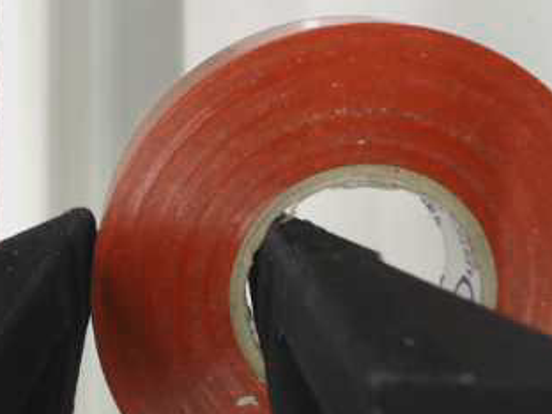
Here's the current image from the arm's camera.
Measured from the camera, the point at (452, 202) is 148 millimeters away.
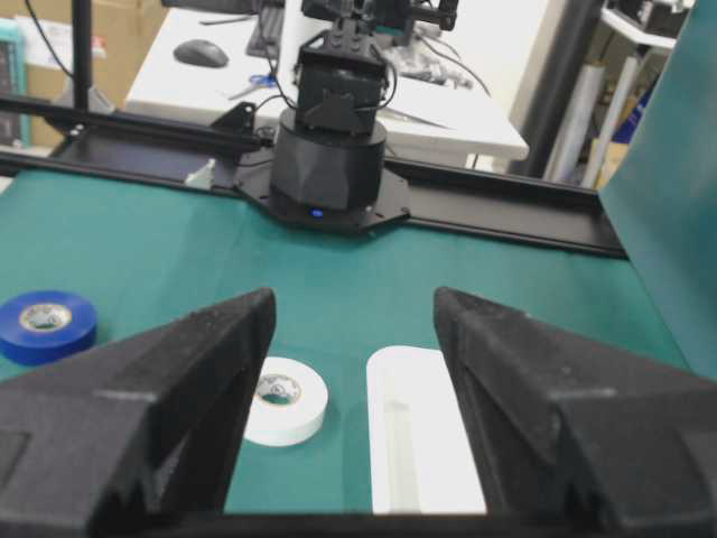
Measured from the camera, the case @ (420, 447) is 533 millimeters away.
